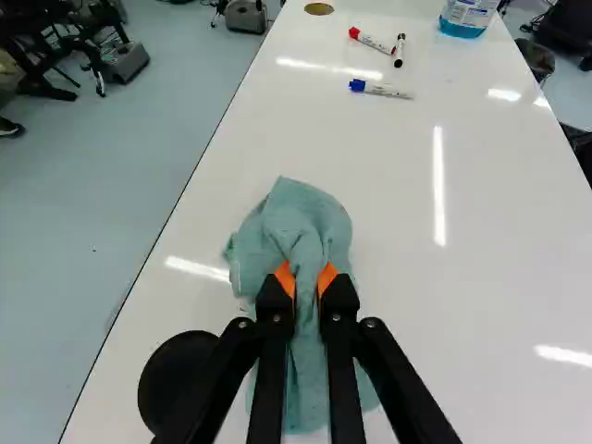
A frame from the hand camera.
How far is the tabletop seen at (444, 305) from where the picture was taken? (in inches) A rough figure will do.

roughly 10in

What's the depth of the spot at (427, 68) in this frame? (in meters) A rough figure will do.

roughly 0.46m

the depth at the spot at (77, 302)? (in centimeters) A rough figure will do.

roughly 96cm

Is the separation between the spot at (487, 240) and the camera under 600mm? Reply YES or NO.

YES

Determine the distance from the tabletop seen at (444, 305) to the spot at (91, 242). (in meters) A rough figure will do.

roughly 1.48m

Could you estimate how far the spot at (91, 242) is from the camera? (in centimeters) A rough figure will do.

roughly 109cm

